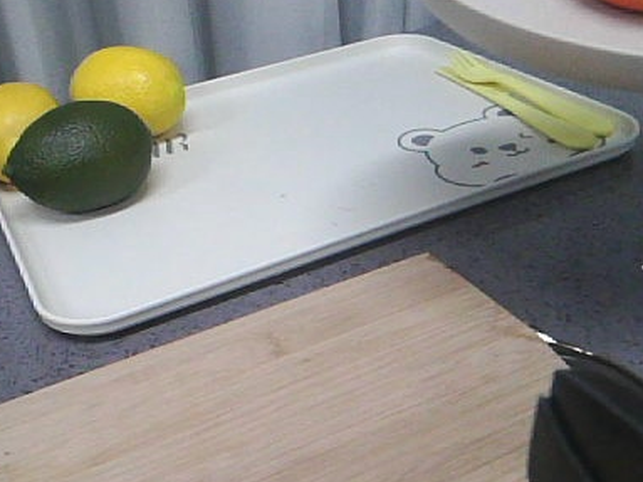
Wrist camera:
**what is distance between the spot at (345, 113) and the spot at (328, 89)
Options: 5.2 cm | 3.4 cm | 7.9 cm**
5.2 cm

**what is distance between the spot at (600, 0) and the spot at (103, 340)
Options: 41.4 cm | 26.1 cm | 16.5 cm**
26.1 cm

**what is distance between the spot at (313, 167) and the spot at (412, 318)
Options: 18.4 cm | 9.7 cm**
18.4 cm

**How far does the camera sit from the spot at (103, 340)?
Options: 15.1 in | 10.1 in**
15.1 in

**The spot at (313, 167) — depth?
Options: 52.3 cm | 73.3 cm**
52.3 cm

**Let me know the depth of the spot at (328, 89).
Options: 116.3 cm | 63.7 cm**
63.7 cm

